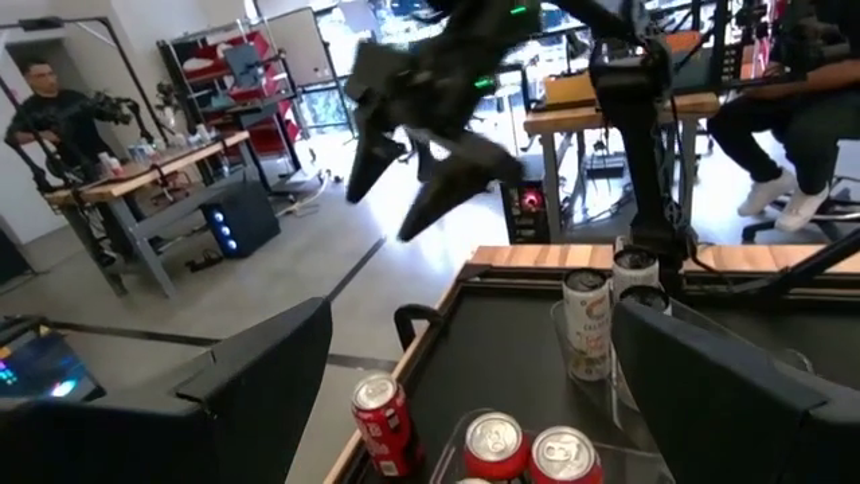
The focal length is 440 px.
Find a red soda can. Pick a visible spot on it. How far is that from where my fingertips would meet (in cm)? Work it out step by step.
Where the fingertips would meet: at (474, 321), depth ≈ 11.0 cm
Red soda can: at (380, 410), depth ≈ 49.4 cm
Ahead = object depth - fingertip depth = 49.4 - 11.0 = 38.4 cm
Right of the fingertips ≈ -7.0 cm
Down from the fingertips ≈ 16.8 cm
Straight-line distance = sqrt(ahead^2 + right^2 + down^2) = sqrt(38.4^2 + (-7.0)^2 + 16.8^2) = 42.5 cm
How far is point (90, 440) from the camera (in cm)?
4.1
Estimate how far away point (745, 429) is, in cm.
6.7
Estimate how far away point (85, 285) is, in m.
3.366
